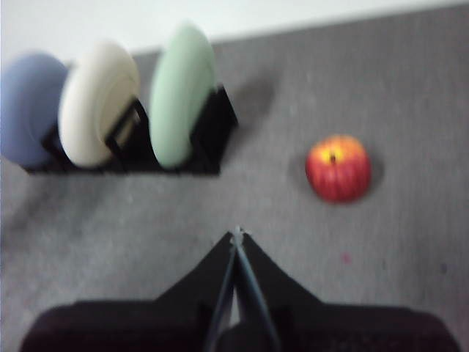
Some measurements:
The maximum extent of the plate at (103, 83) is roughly 0.181 metres.
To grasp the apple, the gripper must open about 0.070 metres.
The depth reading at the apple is 0.367 metres.
